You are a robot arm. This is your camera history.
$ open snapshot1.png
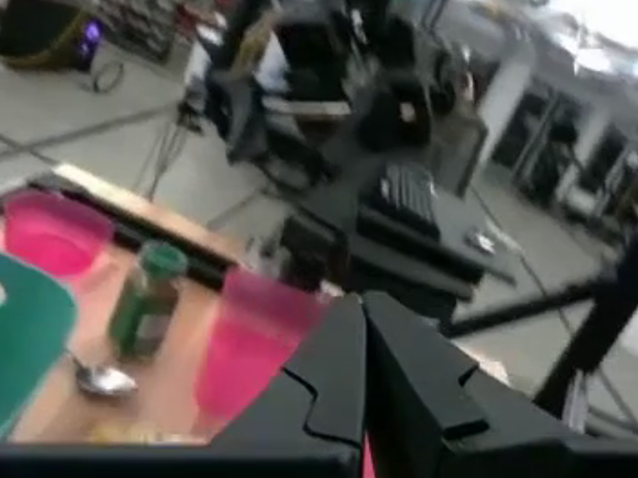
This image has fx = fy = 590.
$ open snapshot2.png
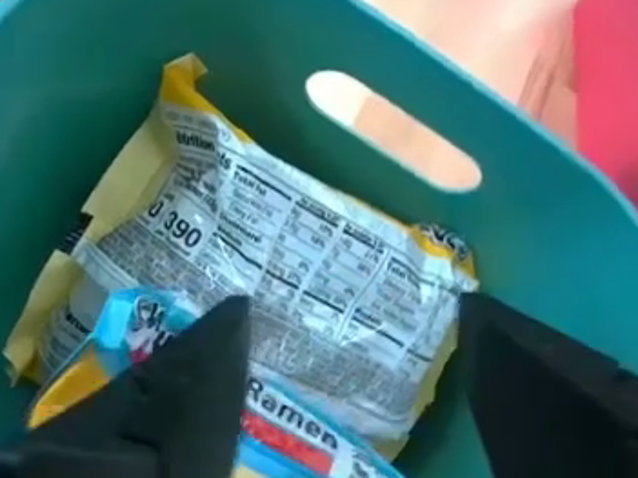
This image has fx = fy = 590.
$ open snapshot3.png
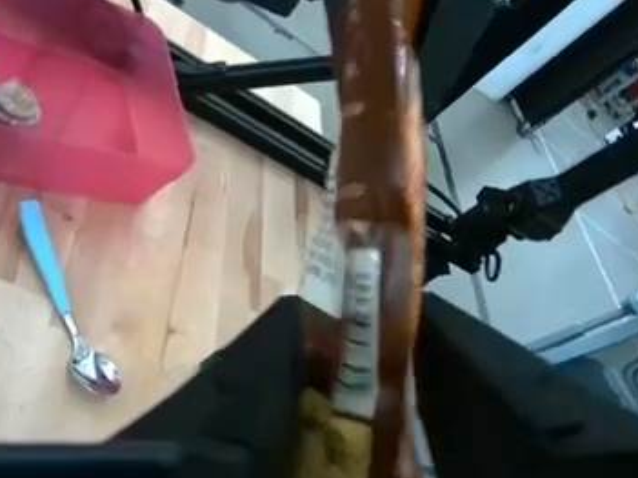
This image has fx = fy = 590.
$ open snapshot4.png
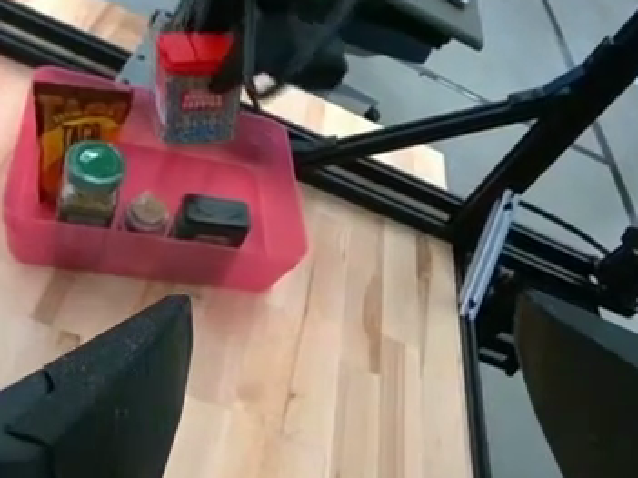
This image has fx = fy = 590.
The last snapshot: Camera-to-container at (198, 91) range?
0.45 m.
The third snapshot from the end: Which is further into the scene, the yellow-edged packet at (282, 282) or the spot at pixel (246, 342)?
The yellow-edged packet at (282, 282).
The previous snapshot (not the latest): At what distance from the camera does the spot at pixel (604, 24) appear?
3.95 m.
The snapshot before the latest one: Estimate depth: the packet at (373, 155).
0.08 m.
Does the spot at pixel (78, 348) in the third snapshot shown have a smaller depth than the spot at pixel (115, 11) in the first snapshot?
Yep.
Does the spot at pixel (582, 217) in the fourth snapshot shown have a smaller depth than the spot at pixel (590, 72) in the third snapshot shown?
Yep.
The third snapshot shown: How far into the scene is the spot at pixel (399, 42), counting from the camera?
0.09 m.
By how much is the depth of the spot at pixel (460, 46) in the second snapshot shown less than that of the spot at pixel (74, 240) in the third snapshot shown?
0.13 m.
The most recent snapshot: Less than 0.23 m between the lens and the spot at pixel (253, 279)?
Nope.
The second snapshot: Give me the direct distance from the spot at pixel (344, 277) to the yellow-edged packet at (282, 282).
0.02 m.
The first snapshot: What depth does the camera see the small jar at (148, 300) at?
0.54 m.
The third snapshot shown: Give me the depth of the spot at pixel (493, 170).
3.83 m.
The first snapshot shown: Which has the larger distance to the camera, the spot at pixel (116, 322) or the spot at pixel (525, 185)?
The spot at pixel (525, 185).
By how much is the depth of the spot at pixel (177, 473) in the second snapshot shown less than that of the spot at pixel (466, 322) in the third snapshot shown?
0.03 m.
